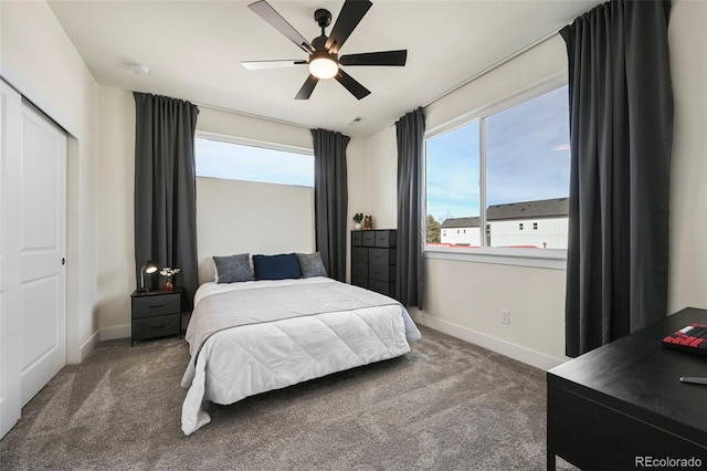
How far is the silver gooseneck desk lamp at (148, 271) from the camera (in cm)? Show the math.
Edges: (152, 262), (138, 291)
Real span ≈ 35.4 cm
Apparent span = √((152 - 138)² + (291 - 262)²) = 32 px
Focal length ≈ 300 px
Depth = focal length × real span / apparent span = 300 × 35.4 / 32 = 331.9 cm
